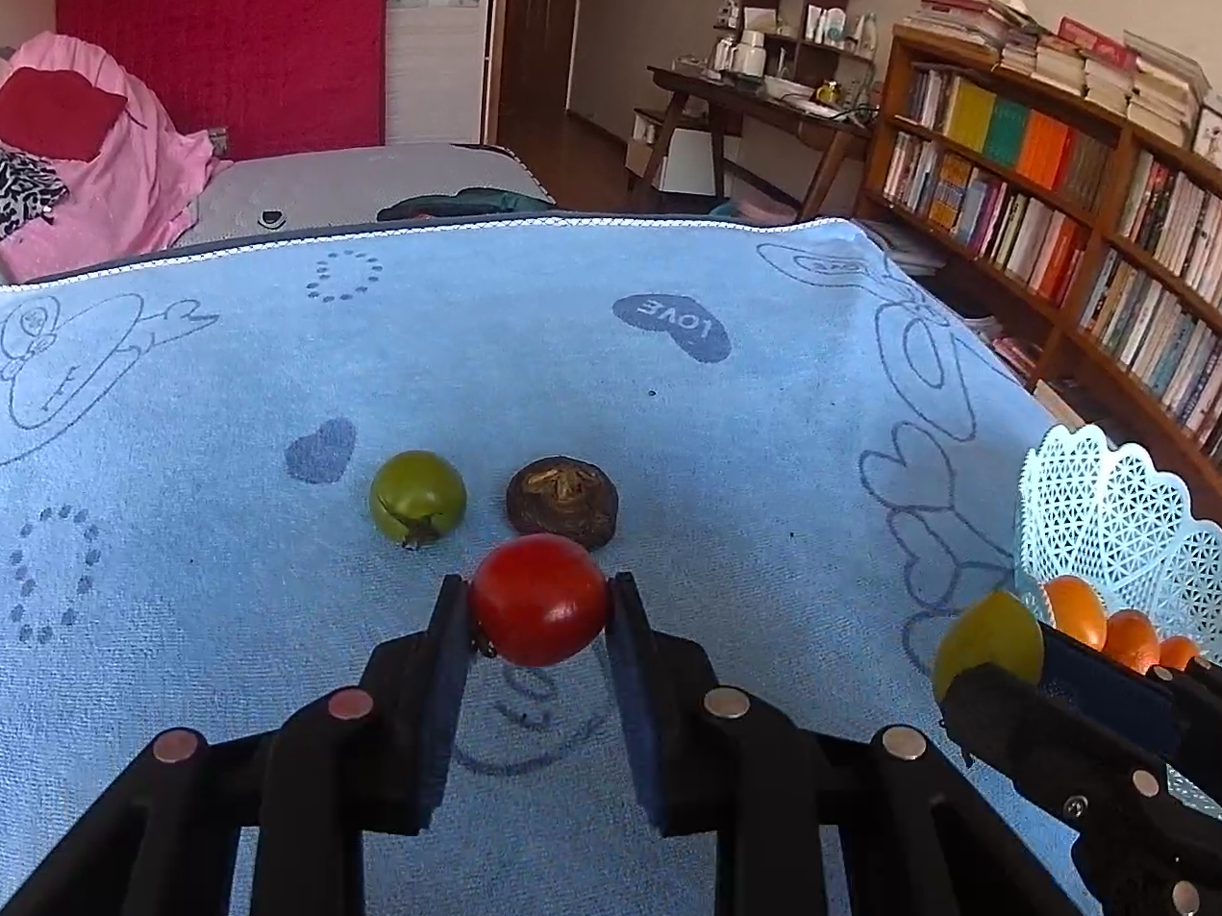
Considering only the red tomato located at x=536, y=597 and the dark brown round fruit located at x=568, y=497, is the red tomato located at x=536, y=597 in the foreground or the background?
the foreground
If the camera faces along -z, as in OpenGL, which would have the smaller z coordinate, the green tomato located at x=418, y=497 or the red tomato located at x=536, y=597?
the green tomato
